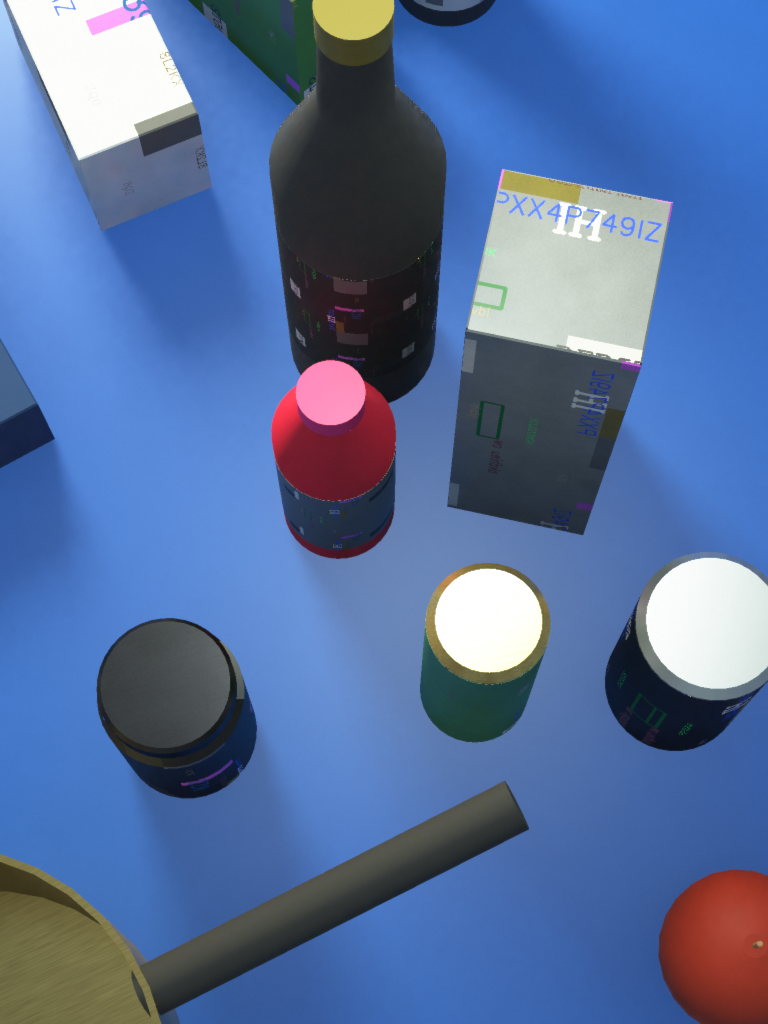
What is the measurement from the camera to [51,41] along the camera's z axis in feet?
2.978

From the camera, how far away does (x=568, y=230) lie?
716mm

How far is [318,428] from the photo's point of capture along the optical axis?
2.517ft

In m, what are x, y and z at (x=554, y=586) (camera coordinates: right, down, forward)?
(0.086, 0.037, 0.896)

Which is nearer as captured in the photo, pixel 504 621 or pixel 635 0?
pixel 504 621

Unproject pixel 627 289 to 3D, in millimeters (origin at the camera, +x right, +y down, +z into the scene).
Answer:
(97, -88, 708)

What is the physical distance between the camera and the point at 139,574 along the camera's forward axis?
89.8 centimetres

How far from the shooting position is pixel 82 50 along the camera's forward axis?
90.6cm

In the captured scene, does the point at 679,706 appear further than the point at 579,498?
No

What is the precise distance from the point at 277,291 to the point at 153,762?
0.287 meters

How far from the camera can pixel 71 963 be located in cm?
83.3

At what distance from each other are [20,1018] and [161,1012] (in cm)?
12.9

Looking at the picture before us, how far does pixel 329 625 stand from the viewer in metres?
0.889

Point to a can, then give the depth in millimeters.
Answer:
[482,650], 747 millimeters

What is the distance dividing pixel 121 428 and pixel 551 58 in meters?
0.318

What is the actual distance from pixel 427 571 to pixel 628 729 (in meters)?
0.127

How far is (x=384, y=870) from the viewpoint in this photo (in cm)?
71.8

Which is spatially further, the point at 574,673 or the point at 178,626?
the point at 574,673
